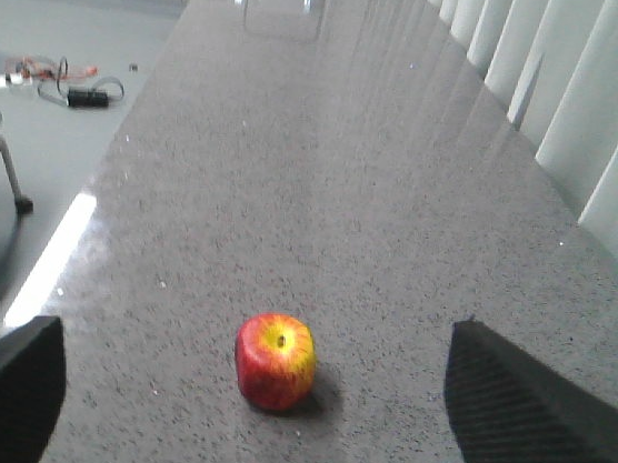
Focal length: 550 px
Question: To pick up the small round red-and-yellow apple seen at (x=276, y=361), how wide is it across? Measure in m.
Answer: 0.064 m.

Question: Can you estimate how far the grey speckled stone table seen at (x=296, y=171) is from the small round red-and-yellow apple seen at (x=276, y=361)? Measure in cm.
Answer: 40.0 cm.

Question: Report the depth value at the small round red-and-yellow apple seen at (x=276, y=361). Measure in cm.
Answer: 43.3 cm.

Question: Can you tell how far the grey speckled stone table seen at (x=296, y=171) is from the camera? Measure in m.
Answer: 0.787 m.

